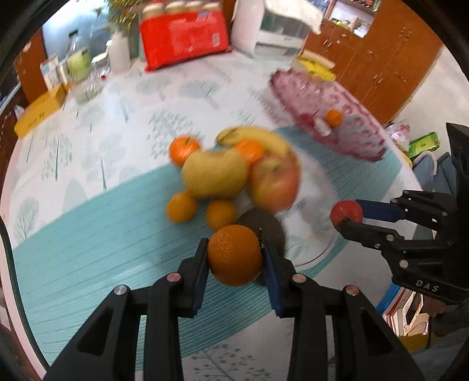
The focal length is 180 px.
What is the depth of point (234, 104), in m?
0.32
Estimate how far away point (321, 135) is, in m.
0.22
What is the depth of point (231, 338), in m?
0.16
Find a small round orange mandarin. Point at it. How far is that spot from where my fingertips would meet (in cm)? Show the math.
Where the fingertips would meet: at (233, 245), depth ~ 13.1 cm
Small round orange mandarin: at (235, 254), depth ~ 9.7 cm
Ahead = object depth - fingertip depth = 9.7 - 13.1 = -3.4 cm
Right of the fingertips ~ 0.2 cm
Down from the fingertips ~ -0.4 cm
Distance = sqrt(ahead**2 + right**2 + down**2) = sqrt((-3.4)**2 + 0.2**2 + (-0.4)**2) = 3.4 cm
